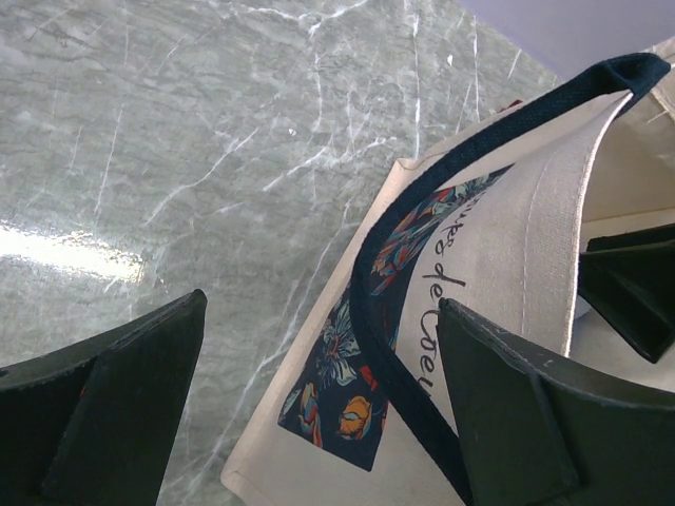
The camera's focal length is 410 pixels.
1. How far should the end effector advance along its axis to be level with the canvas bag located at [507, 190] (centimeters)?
6.7
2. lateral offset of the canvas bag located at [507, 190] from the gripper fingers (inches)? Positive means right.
+3.4
